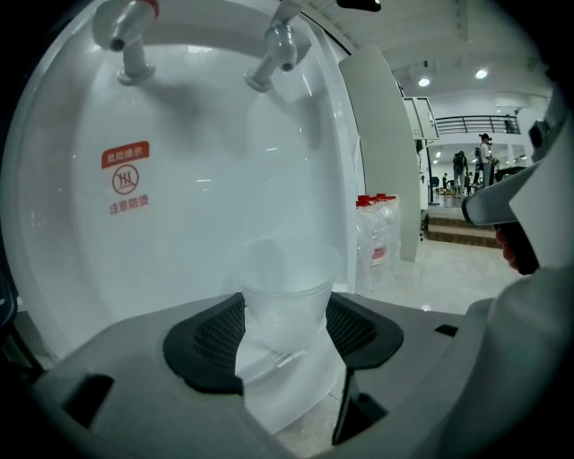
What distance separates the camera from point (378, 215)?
0.628 meters

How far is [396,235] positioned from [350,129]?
90.5 cm

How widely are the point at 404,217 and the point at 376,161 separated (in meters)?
0.458

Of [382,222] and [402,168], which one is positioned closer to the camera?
[382,222]

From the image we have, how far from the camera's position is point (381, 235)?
0.601 m

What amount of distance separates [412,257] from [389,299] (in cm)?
48.4

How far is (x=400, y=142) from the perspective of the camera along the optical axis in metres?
0.675

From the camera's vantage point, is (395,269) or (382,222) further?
(395,269)

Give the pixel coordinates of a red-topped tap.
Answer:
[127,38]

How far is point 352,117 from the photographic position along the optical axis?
87.5 centimetres

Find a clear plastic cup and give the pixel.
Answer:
[282,279]

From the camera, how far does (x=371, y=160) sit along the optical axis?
2.879 feet

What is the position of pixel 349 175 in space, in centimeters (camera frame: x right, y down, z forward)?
(6.4, -5.5, 12.9)

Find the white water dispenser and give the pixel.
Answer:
[197, 179]

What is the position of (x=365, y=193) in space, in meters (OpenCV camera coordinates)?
(0.622, -0.277, 0.981)

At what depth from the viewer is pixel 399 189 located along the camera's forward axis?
772 mm

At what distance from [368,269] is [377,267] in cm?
18.2

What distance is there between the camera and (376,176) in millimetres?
881

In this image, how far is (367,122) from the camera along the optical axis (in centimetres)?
80.3
